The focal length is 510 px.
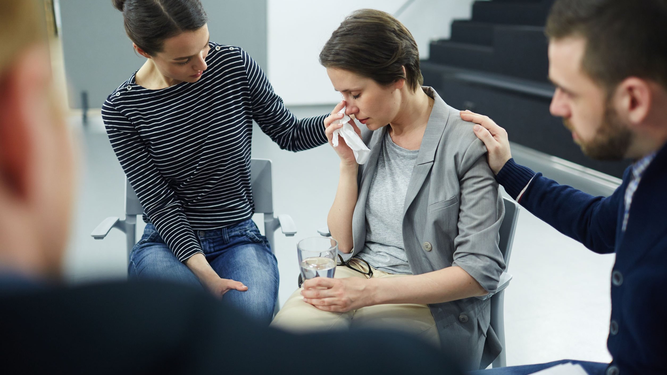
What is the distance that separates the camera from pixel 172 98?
66.0 inches

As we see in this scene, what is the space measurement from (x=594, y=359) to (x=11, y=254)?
227 cm

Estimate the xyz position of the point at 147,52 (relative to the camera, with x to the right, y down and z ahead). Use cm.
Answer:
(-56, -41, 155)

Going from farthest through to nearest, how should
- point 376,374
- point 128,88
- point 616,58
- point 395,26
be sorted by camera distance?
point 128,88 → point 395,26 → point 616,58 → point 376,374

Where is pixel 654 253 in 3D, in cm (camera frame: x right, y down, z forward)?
(53, 11, 85)

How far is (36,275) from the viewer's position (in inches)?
13.4

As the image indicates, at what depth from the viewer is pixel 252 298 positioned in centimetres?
155

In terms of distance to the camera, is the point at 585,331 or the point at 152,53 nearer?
the point at 152,53

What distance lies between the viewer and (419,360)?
0.35 metres

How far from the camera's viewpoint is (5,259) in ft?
1.09

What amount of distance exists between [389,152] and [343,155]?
145 mm

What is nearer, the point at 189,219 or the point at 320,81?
the point at 189,219

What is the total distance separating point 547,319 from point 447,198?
137 centimetres

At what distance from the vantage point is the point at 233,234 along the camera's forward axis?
1.78 metres

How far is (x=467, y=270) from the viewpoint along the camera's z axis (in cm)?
129

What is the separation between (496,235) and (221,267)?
0.89 metres

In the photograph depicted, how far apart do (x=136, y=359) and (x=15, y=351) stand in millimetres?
68

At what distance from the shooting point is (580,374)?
105 centimetres

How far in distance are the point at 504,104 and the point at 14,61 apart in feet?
16.1

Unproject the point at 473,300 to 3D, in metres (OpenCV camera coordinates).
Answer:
(0.39, 0.31, 1.41)

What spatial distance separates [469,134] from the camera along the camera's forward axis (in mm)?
1364

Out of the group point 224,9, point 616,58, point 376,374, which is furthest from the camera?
point 224,9

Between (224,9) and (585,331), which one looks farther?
(224,9)
